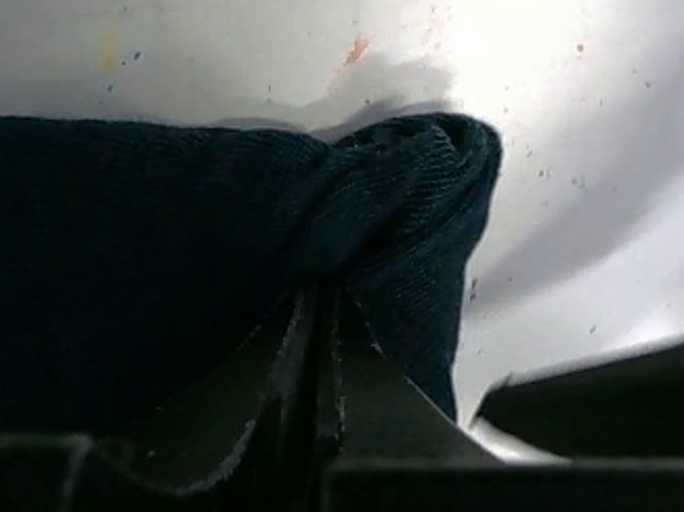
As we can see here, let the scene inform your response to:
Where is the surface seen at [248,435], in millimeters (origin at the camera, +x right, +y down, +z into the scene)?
(-9, 17, 81)

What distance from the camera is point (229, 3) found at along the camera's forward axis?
123 mm

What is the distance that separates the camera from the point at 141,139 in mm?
118

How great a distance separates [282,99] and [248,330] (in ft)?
0.133

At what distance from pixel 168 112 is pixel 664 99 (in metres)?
0.160

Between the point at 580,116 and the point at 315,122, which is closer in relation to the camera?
the point at 315,122

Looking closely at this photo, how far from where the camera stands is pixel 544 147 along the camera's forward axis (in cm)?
19.9

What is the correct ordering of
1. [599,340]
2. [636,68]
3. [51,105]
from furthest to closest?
[599,340] > [636,68] > [51,105]

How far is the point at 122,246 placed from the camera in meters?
0.122

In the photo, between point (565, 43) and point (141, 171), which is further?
point (565, 43)

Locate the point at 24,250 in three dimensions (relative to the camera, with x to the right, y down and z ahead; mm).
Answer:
(-43, -1, 112)

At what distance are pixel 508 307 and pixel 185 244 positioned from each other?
114 millimetres

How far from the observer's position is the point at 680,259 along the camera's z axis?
286mm

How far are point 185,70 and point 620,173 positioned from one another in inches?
5.83

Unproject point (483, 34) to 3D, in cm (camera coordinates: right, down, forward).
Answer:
(2.9, -4.6, 16.6)

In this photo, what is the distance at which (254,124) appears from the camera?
0.136 meters

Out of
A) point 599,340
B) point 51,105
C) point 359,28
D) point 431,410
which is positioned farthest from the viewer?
point 599,340

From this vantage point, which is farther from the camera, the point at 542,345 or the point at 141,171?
the point at 542,345

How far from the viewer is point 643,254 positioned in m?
0.263

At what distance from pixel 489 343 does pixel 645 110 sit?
78 millimetres

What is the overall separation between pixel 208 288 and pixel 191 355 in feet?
0.040

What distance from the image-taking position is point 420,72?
0.519 ft

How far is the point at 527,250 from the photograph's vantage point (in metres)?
0.213
